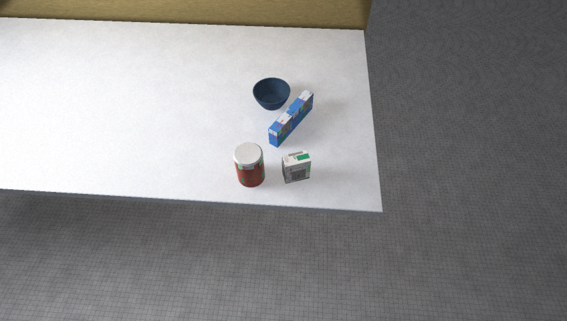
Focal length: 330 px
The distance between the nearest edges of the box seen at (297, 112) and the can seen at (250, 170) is 3.2 inches.
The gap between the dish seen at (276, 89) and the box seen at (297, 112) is 1.3 inches.
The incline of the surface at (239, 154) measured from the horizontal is 0 deg.
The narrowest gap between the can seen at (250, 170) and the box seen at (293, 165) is 1.8 inches.
